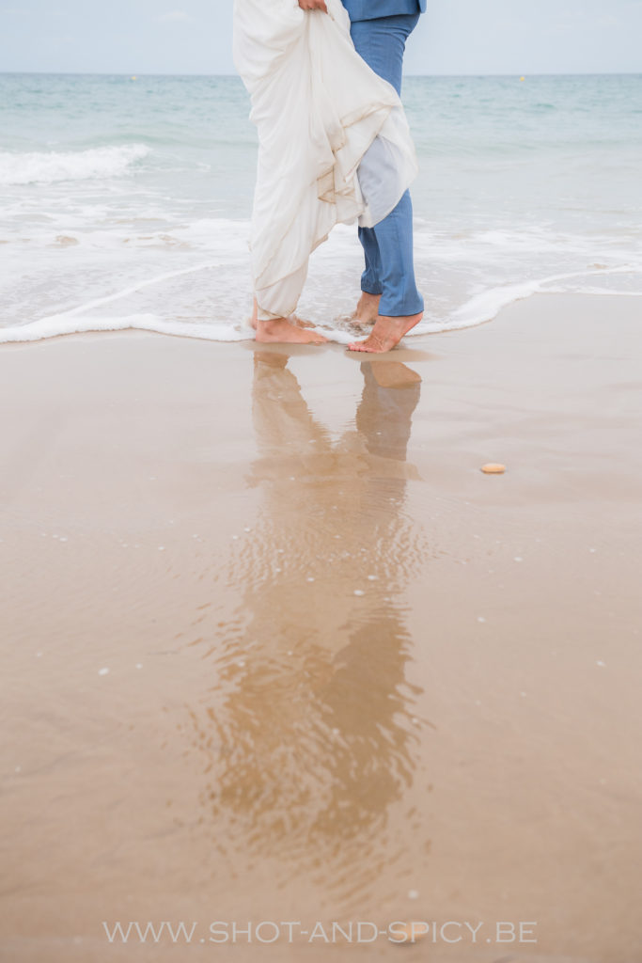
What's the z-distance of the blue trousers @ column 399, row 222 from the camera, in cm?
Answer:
Approximately 306.4 centimetres.
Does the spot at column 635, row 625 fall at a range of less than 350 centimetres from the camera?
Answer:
Yes.
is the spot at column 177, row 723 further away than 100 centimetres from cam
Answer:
Yes.
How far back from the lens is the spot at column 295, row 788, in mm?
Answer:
Roughly 1656 millimetres.
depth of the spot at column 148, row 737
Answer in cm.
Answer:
Somewhere near 171.0 centimetres.
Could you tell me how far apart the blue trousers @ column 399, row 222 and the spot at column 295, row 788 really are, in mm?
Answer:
1832 millimetres or so.
